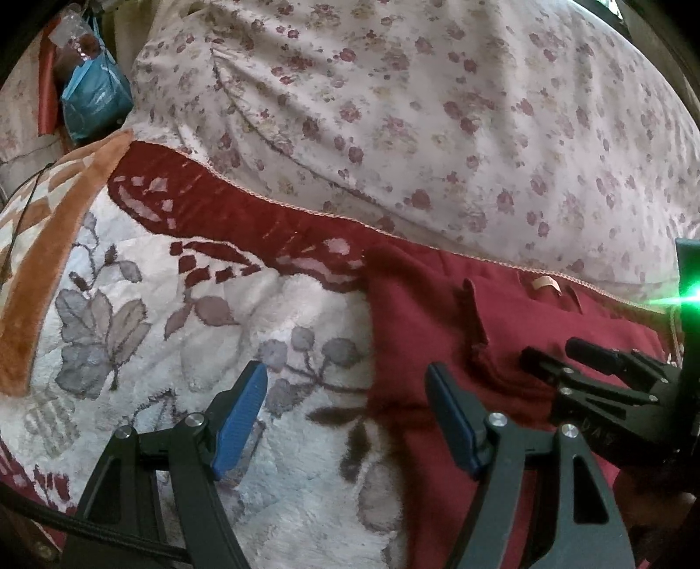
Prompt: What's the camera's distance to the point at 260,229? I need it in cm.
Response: approximately 30.6 centimetres

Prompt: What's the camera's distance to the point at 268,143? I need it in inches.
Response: approximately 12.2 inches

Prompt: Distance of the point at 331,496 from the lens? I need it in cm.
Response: approximately 11.5 centimetres

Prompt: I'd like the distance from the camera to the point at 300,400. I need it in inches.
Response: approximately 6.2 inches

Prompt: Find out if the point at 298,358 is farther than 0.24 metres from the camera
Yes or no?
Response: no

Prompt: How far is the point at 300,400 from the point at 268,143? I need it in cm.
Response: approximately 31.5 centimetres

